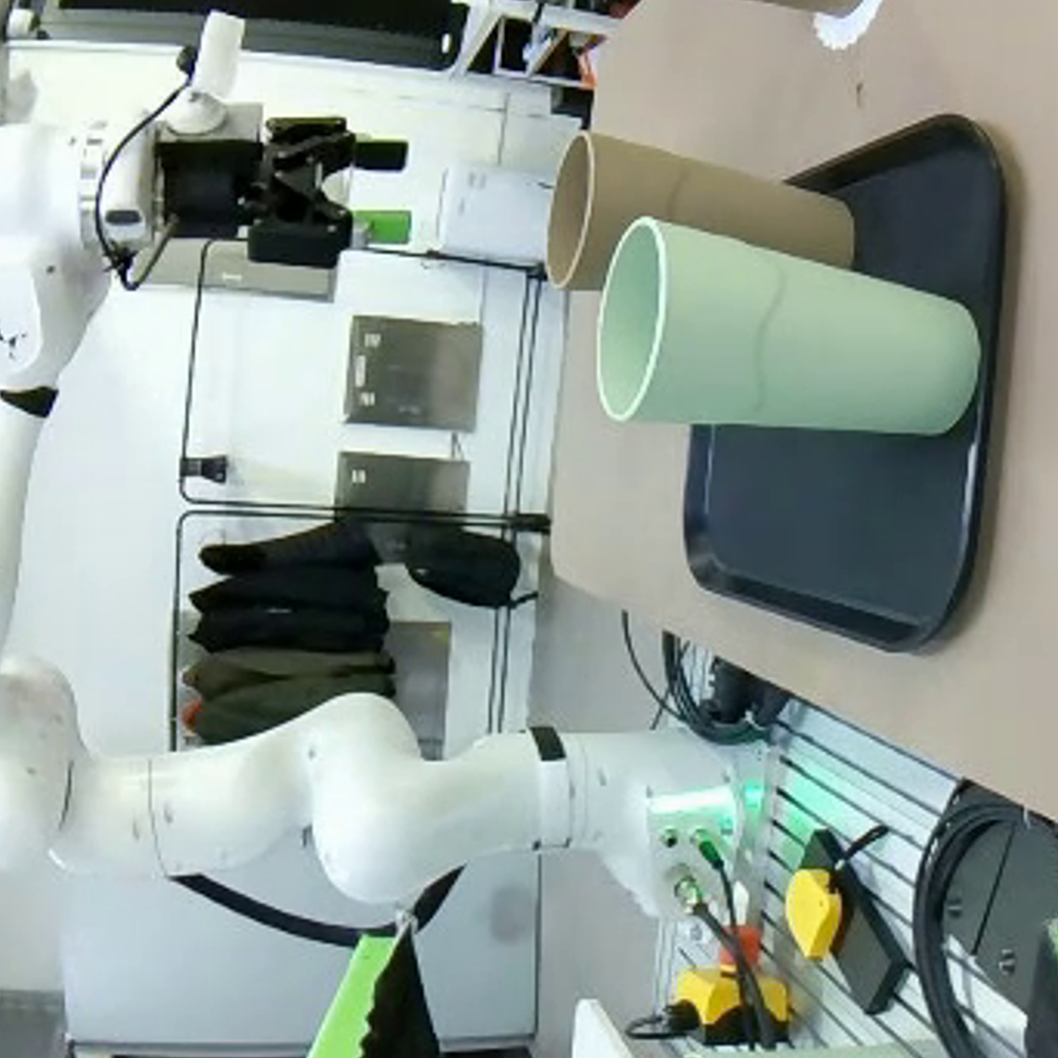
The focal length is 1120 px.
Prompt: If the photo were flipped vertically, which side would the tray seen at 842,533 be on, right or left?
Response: right

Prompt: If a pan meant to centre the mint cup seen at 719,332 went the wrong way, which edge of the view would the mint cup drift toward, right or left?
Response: right

